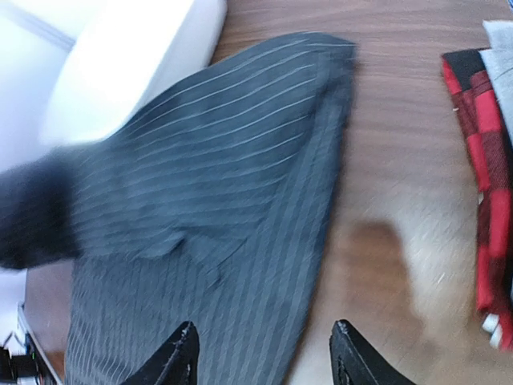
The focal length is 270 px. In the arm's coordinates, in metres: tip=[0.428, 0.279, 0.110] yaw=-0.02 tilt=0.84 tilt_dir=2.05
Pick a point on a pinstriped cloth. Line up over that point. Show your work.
Pinstriped cloth: pixel (196, 220)
Going straight down, the gripper lands at: (331, 304)
Gap right in the picture ≈ -0.103 m
Gap up in the picture ≈ 0.067 m
Picture right, in the arm's axes = (cos(yaw), sin(yaw)) = (cos(-0.02), sin(-0.02)) = (1.000, -0.020)
Picture up, in the arm's axes = (-sin(yaw), cos(yaw)) = (0.020, 1.000)
Move = gap right * picture right + gap up * picture up = -0.103 * (1.000, -0.020) + 0.067 * (0.020, 1.000) = (-0.102, 0.069) m
Target = tip + move = (0.428, 0.279) + (-0.102, 0.069) = (0.326, 0.348) m
Distance to move = sqrt((-0.102)^2 + 0.069^2) = 0.123 m
Already lined up (within 0.02 m)? 0.123 >= 0.02, so no
